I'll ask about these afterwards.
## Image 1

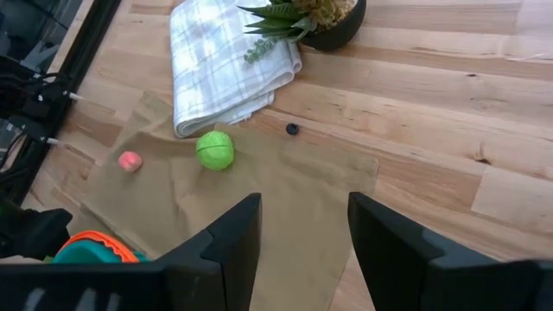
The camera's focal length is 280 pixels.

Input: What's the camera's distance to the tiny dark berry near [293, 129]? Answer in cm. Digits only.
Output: 35.4
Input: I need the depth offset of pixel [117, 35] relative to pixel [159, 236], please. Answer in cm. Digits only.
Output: 20.7
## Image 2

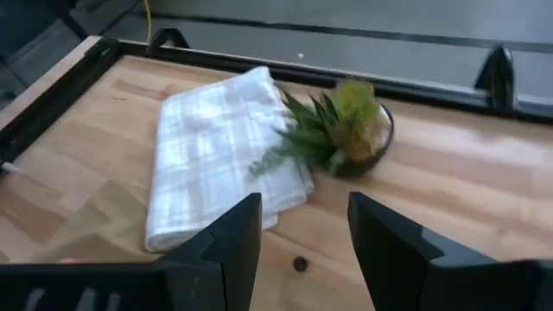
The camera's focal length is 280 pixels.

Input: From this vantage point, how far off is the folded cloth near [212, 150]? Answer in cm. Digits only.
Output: 38.4
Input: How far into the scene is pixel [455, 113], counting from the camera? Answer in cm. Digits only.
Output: 35.7
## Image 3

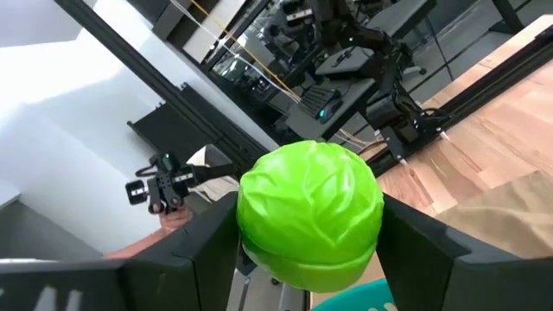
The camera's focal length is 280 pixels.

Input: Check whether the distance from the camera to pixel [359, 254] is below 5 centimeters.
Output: no
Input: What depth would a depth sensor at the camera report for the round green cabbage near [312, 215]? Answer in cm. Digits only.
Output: 8.0
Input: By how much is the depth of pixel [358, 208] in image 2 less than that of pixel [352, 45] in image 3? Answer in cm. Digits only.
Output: 58.8
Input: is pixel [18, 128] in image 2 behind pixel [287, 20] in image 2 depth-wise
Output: no
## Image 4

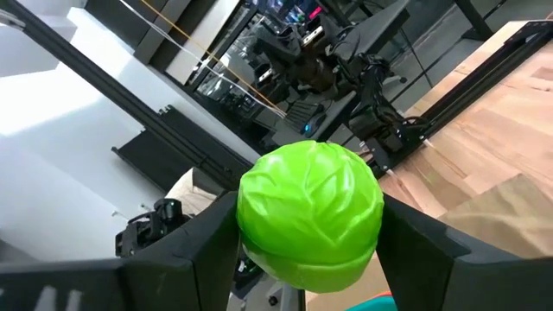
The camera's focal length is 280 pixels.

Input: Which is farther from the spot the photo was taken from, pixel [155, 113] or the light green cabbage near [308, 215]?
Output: pixel [155, 113]
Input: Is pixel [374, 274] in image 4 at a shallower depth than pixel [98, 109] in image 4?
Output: yes
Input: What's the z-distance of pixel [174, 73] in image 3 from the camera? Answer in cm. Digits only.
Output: 342.7
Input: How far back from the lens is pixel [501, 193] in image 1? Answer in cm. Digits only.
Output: 24.9
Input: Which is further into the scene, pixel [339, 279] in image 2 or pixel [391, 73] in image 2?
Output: pixel [391, 73] in image 2
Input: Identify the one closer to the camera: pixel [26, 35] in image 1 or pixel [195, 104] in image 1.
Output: pixel [195, 104] in image 1
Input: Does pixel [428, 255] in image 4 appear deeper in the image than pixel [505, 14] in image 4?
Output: no
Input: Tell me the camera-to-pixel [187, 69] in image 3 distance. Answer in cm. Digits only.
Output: 343.3
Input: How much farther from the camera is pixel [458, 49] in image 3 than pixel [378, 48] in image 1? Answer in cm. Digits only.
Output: 235.5
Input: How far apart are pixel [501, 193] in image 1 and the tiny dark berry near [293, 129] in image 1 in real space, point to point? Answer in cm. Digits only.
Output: 22.1
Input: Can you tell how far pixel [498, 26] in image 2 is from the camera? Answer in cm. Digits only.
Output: 161.7
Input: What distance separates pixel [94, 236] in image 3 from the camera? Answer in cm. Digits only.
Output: 311.7
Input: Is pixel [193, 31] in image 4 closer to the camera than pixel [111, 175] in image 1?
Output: no
